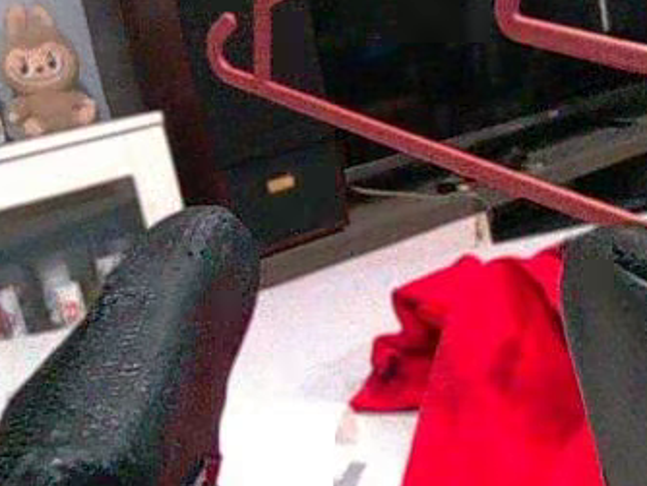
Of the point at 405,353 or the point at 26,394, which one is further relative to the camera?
the point at 405,353

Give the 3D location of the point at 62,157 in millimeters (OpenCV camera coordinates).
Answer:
(-370, -121, 1120)

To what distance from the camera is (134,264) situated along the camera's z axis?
0.083 meters

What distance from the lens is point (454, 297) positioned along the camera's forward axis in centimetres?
48.4

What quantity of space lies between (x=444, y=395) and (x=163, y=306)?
0.350 metres

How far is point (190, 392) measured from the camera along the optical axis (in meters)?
0.073

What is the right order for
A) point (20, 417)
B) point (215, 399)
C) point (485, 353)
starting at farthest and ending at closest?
point (485, 353) → point (215, 399) → point (20, 417)

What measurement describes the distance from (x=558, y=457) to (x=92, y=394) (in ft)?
1.050

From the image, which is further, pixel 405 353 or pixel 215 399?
pixel 405 353

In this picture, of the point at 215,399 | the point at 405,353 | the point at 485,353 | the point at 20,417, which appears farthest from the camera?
the point at 405,353

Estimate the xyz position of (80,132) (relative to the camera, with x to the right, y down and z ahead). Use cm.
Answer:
(-34.9, -15.9, 113.0)

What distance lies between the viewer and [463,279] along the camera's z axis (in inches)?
19.55

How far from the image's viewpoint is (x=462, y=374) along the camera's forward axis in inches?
16.40

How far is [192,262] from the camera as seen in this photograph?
84 millimetres

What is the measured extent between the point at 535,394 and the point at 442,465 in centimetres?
6.4

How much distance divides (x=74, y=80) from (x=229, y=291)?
4.631 ft

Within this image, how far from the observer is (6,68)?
1.342 m

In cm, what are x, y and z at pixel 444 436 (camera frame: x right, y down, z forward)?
(5.9, 9.4, 38.7)

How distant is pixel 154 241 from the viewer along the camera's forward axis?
0.089 meters

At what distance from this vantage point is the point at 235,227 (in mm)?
98

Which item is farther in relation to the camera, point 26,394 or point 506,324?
point 506,324
